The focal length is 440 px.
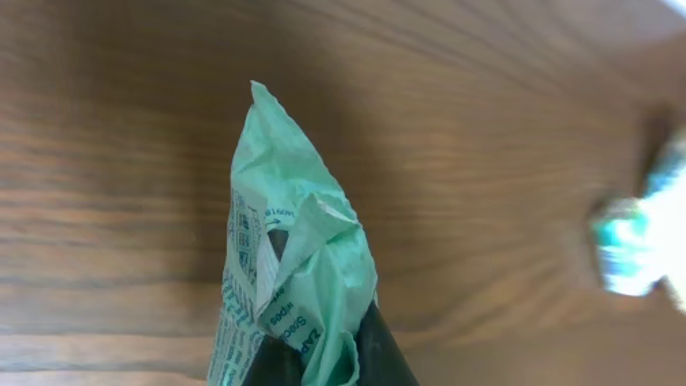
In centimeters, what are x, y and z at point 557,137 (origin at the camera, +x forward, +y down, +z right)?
(39.1, -4.8, 18.4)

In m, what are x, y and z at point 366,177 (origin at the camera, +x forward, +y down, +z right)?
(0.265, -0.009, 0.013)

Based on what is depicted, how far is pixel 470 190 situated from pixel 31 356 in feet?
0.893

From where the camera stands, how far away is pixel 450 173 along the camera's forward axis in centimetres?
31.0

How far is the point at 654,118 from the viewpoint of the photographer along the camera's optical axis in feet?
1.666

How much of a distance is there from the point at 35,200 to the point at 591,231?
0.434 m

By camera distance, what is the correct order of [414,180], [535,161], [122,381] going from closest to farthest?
[122,381]
[414,180]
[535,161]

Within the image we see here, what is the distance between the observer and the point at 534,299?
36.4 centimetres

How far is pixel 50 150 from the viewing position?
0.169m

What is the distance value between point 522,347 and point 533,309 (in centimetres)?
3.1

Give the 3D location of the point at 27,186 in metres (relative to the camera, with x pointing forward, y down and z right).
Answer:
(0.164, -0.002, -0.124)

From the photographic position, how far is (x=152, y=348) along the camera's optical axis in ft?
0.629

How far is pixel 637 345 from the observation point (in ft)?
1.536

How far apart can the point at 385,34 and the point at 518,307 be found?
23.0cm

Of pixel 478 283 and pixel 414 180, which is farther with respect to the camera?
pixel 478 283

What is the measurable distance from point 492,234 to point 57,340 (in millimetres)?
281

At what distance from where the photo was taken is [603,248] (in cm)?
42.7

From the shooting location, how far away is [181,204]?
0.200 meters

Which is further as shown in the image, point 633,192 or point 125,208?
point 633,192

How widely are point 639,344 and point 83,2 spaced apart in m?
0.557

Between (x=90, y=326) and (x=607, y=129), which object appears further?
(x=607, y=129)

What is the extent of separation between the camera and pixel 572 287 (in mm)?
399

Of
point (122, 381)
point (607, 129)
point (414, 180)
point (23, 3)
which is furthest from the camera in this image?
point (607, 129)
